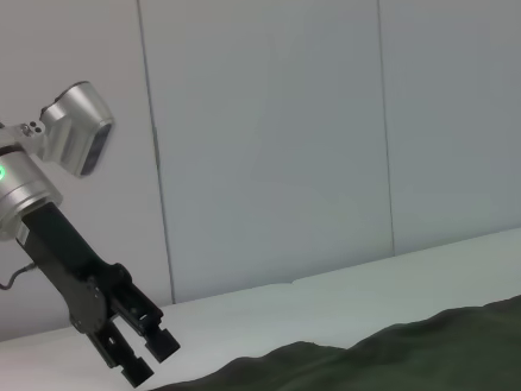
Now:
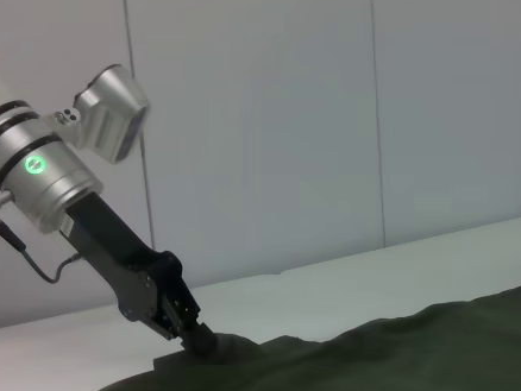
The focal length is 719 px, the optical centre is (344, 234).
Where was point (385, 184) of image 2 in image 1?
[394, 194]
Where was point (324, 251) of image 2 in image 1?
[334, 260]
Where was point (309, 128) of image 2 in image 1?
[319, 140]
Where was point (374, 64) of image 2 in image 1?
[381, 77]
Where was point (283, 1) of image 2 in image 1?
[292, 17]
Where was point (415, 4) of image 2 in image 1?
[421, 17]
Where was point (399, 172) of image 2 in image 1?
[406, 182]
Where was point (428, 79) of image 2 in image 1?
[434, 90]
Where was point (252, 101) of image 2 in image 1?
[263, 114]
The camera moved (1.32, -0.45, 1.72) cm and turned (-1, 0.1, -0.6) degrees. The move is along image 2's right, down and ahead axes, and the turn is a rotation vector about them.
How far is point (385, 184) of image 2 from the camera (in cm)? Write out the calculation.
Same point in image 1: (394, 194)
Lens distortion: small
Without the rotation = (394, 194) rotated by (1, -0.1, 0.6) degrees = (393, 182)
Shift in x = 393 - 385 = 8 px, too small to triangulate
Depth ≈ 115.4 cm
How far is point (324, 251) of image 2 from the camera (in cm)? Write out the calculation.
Same point in image 1: (334, 260)
Lens distortion: small
Without the rotation = (334, 260) rotated by (1, -0.1, 0.6) degrees = (333, 247)
Shift in x = 333 - 324 = 9 px, too small to triangulate
Depth ≈ 109.0 cm
